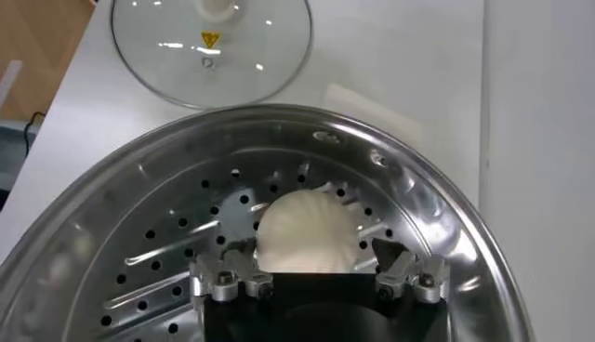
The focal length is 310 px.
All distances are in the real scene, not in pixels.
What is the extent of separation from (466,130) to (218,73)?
382mm

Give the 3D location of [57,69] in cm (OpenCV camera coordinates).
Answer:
(-96.5, -40.8, 119.4)

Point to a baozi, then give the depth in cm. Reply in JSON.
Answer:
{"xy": [307, 232], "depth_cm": 20.1}

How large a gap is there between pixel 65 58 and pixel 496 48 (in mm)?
1475

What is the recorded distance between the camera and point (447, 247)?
0.215m

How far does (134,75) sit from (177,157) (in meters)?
0.276

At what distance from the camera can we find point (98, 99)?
1.297 ft

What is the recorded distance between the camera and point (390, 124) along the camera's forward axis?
17.78 inches

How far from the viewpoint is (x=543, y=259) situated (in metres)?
0.421

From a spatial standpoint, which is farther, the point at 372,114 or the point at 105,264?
the point at 372,114

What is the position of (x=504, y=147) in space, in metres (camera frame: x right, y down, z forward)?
(0.307, -0.038, 0.456)

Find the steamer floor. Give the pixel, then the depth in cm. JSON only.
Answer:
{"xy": [166, 269], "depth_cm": 22.5}

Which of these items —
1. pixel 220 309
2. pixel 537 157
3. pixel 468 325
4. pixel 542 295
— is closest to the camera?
pixel 220 309

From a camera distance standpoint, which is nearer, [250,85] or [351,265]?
[351,265]

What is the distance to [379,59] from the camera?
475mm

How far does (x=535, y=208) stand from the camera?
1.437 ft

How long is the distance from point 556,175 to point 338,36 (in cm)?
39.2

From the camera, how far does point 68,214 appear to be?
164 mm

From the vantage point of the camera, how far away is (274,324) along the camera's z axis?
0.427ft
